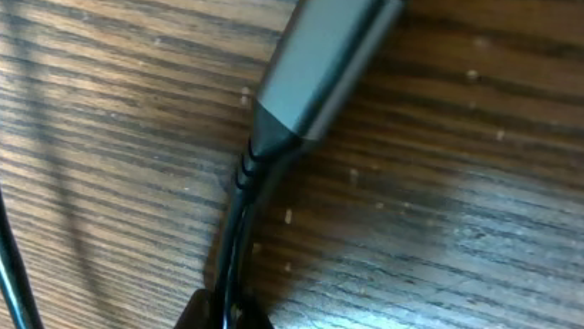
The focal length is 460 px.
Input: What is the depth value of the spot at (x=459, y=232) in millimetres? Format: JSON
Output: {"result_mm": 73}
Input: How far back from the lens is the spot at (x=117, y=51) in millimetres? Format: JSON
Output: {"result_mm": 69}
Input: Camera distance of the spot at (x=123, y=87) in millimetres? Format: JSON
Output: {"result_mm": 73}
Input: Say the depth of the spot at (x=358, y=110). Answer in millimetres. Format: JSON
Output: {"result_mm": 66}
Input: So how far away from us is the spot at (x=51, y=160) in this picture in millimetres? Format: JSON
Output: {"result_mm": 86}
